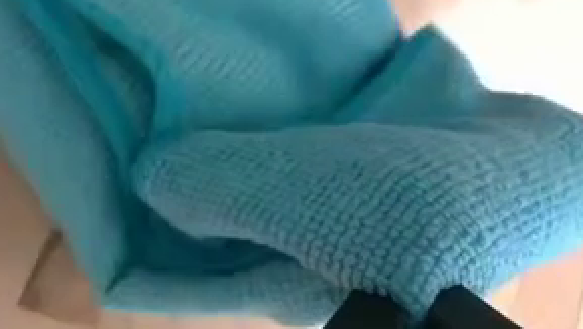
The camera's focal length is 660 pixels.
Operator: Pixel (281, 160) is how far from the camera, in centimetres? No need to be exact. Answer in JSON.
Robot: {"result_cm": 11}
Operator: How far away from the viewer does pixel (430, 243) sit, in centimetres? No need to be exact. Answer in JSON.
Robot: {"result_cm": 9}
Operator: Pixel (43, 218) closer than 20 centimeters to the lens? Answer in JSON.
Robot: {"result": true}
